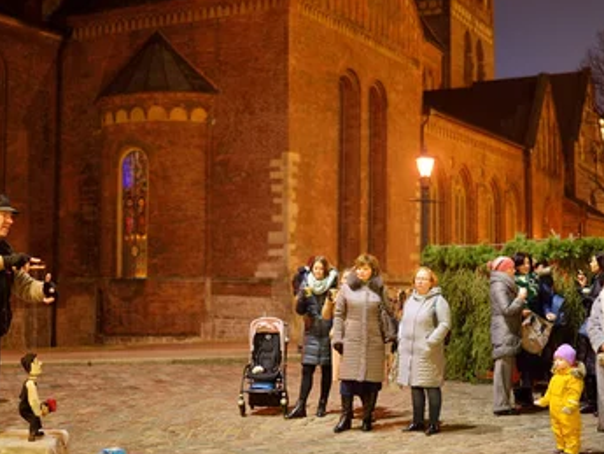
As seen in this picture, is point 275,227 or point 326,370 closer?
point 326,370

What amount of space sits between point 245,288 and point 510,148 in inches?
905

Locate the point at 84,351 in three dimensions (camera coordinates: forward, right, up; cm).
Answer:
(2286, -511, -293)

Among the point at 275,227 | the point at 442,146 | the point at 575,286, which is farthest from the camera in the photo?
the point at 442,146

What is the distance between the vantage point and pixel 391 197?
30453 mm

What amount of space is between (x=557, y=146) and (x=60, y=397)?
133 ft

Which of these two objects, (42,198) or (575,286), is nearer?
(575,286)

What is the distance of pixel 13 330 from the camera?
25.5 meters

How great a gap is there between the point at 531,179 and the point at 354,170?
19.6 metres

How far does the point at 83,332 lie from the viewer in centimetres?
2668

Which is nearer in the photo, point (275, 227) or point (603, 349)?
point (603, 349)

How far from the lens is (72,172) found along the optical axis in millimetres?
27576

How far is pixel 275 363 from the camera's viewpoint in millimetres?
12602

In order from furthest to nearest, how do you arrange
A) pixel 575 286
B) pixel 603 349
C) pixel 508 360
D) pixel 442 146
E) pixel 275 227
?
pixel 442 146
pixel 275 227
pixel 575 286
pixel 508 360
pixel 603 349

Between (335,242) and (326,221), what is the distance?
2.76ft

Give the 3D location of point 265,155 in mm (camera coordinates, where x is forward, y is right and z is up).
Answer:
(25490, -969, 1898)

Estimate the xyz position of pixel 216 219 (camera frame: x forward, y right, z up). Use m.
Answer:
(25.95, -2.30, 0.19)

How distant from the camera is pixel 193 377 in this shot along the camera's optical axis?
17.1 metres

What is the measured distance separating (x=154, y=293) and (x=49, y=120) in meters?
6.08

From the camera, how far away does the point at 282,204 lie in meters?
25.2

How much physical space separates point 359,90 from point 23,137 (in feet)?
32.2

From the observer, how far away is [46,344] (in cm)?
2615

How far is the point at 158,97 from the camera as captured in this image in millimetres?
25685
